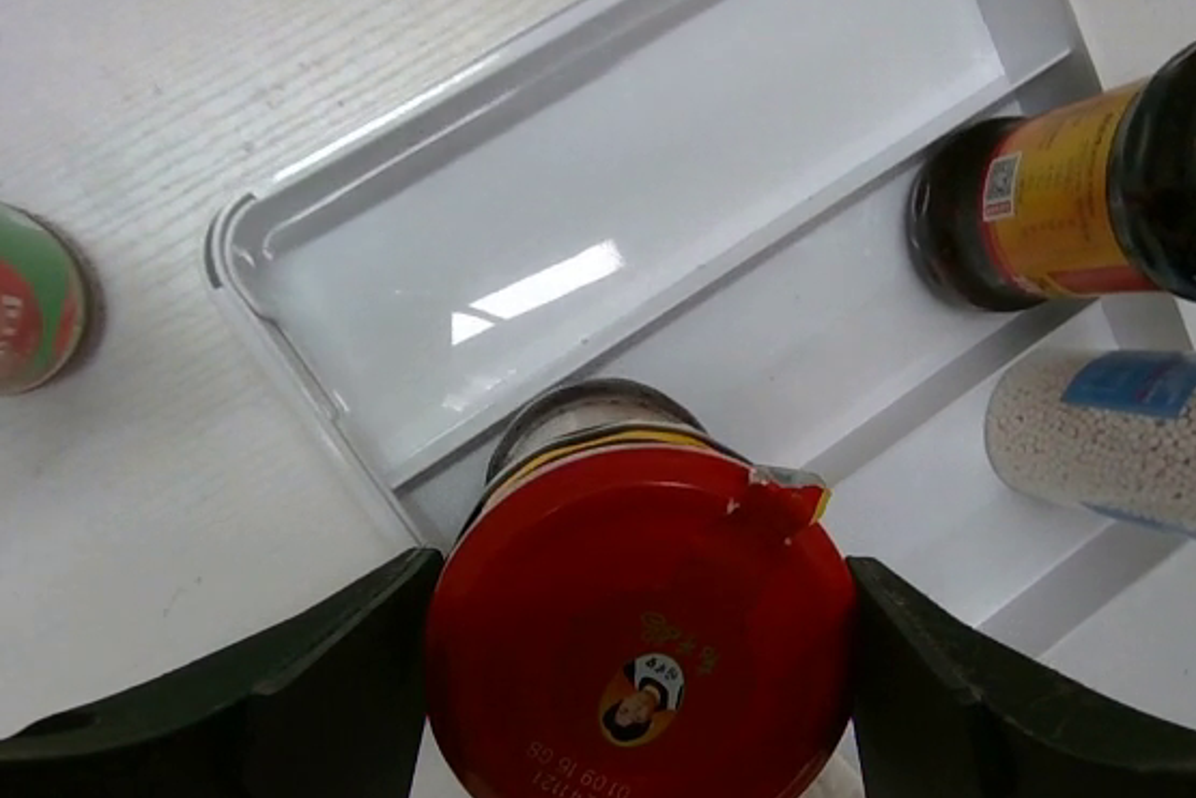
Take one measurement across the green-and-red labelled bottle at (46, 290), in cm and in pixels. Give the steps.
True size ≈ 4.1 cm
Opposite edges: (46, 226), (46, 381)
Size in pixels = 381 - 226 = 155 px
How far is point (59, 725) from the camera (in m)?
0.076
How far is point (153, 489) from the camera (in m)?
0.258
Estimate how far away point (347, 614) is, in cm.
11.2
